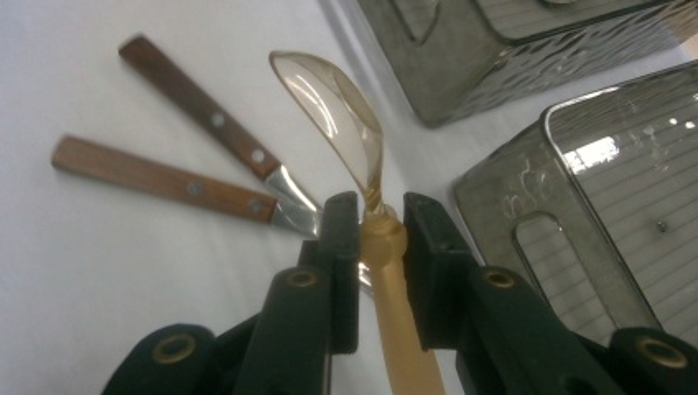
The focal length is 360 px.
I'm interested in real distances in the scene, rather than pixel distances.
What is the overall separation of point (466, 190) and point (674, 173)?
17.3 cm

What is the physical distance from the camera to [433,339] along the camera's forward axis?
0.238 ft

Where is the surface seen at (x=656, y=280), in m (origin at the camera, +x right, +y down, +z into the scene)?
(0.187, 0.051, 0.216)

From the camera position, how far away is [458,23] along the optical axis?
0.500ft

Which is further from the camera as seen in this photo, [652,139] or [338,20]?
[652,139]

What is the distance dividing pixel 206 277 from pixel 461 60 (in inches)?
5.98

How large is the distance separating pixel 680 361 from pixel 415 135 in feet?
0.556

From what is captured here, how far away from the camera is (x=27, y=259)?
149 millimetres

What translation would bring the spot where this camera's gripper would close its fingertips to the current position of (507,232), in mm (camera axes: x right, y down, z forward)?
(66, 10, 55)

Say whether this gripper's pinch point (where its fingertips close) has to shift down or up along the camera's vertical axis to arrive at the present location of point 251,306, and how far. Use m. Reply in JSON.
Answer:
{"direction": "down", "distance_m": 0.043}

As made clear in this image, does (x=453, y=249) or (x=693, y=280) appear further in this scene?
(x=693, y=280)

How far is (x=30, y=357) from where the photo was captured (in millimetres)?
140

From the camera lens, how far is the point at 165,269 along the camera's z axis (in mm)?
160

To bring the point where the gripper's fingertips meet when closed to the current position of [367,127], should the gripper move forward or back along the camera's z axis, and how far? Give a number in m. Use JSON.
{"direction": "back", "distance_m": 0.022}

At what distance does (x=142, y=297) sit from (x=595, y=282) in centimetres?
18.2

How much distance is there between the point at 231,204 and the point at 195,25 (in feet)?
0.360

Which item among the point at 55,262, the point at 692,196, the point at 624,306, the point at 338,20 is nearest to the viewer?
the point at 624,306

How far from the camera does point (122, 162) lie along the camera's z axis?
0.158 meters

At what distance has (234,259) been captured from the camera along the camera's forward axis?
167mm

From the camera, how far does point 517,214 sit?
0.158 meters

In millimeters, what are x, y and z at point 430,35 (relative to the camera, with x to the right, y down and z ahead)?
(40, -79, 173)

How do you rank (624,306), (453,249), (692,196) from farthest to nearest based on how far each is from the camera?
(692,196) > (624,306) > (453,249)

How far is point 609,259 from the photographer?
122 mm

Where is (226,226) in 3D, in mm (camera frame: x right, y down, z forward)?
(-58, 14, 171)

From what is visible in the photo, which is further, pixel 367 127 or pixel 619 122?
pixel 619 122

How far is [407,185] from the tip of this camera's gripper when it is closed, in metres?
0.090
